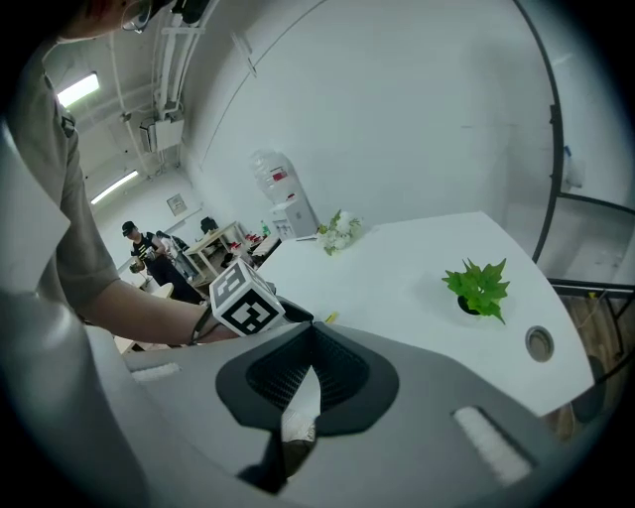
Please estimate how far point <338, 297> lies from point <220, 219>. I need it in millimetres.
My estimate is 4077 mm.
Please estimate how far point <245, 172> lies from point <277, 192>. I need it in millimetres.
My estimate is 819 mm.
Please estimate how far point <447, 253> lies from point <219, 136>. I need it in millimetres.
My estimate is 2501 mm.
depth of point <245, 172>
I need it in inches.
63.8 in or so.
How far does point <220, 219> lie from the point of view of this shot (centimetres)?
342.9 cm, roughly.
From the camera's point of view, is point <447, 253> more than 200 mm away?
Yes.
